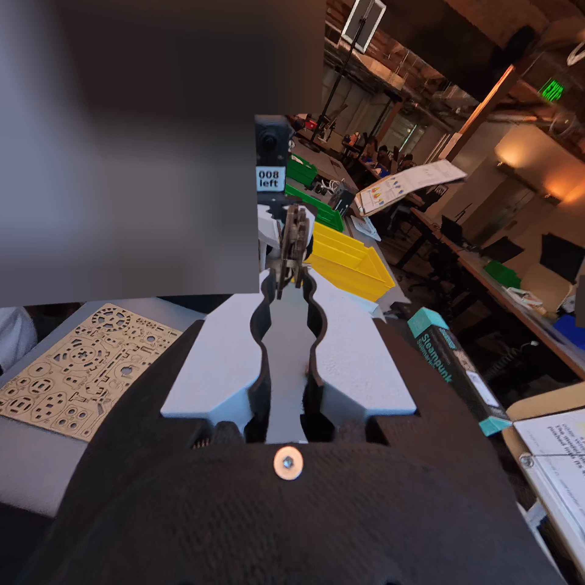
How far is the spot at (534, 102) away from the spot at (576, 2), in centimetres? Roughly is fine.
About 233cm
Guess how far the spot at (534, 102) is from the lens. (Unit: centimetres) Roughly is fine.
About 462cm
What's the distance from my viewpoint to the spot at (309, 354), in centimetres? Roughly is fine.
About 47cm
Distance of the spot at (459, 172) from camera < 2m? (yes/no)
Yes
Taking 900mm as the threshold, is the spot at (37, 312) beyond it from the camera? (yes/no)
No
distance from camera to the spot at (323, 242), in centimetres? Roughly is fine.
About 76cm
